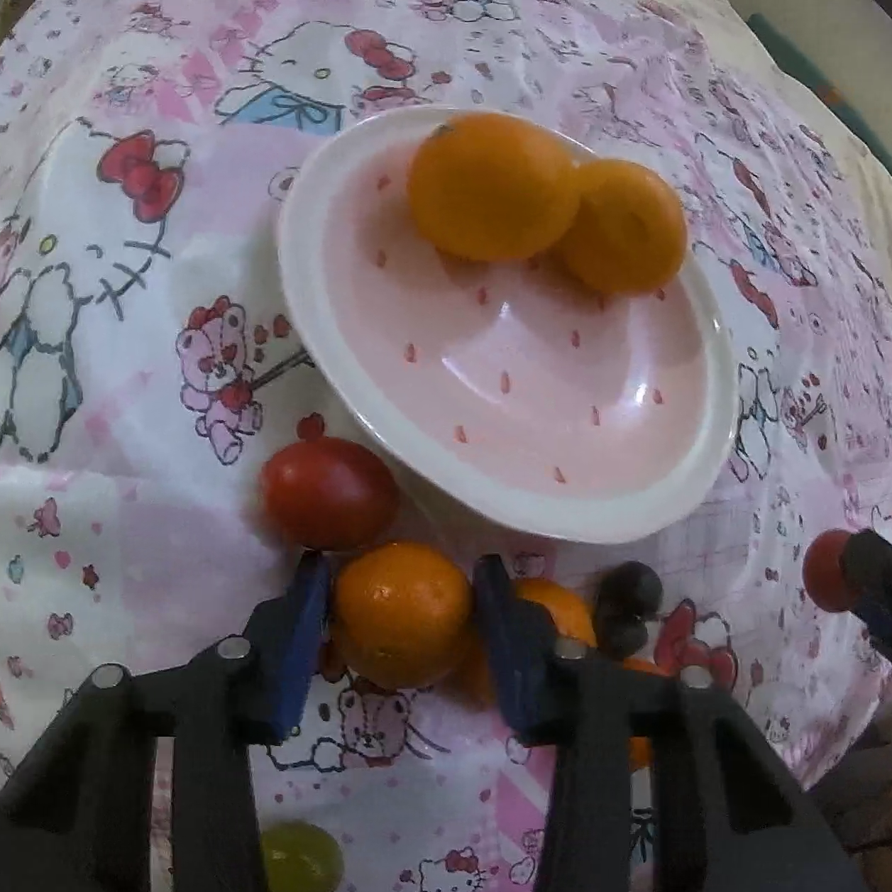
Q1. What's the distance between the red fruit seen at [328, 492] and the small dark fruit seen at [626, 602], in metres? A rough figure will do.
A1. Straight line: 0.11 metres.

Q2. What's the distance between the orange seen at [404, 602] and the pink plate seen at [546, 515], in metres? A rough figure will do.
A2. Straight line: 0.05 metres.

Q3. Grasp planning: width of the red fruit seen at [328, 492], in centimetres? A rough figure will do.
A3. Somewhere near 4 centimetres.

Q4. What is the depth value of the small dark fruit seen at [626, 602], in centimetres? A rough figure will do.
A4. Around 14 centimetres.

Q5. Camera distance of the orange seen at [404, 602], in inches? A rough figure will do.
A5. It's roughly 4 inches from the lens.

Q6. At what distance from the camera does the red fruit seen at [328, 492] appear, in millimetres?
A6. I'd say 112 millimetres.

